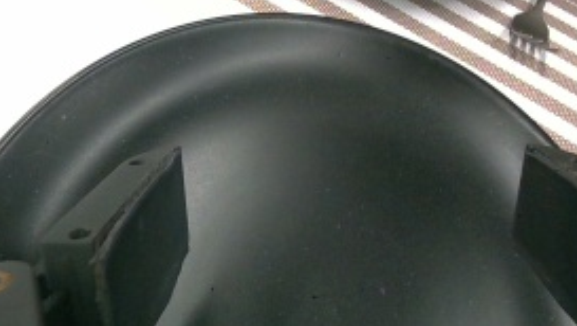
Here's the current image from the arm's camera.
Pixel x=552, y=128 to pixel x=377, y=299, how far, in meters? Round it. Approximately 0.14 m
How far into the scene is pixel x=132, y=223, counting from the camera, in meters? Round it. Approximately 0.07 m
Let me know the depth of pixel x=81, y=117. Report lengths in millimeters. Approximately 150 mm
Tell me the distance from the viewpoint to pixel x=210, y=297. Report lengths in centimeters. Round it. Approximately 15 cm
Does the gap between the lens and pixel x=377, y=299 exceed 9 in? No
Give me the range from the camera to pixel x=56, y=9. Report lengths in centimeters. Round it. Approximately 21 cm
